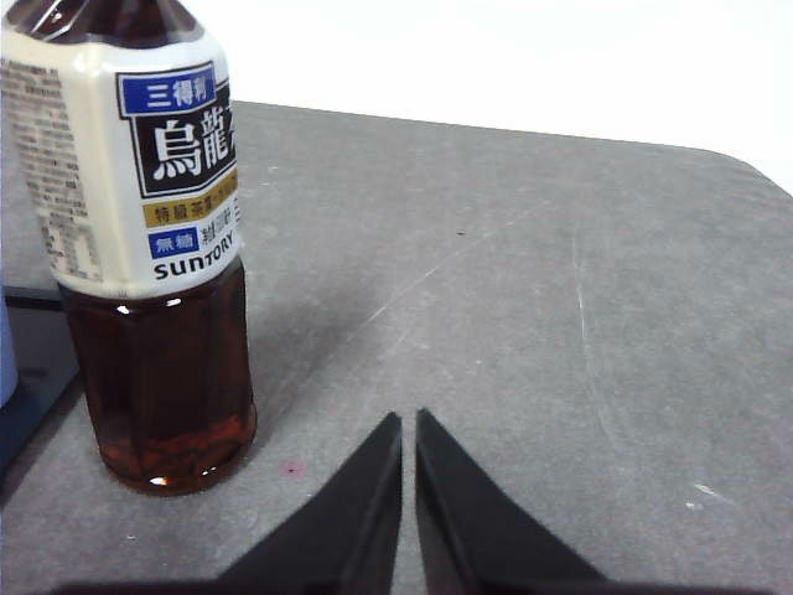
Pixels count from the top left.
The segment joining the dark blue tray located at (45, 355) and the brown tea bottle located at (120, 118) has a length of 18.8cm.
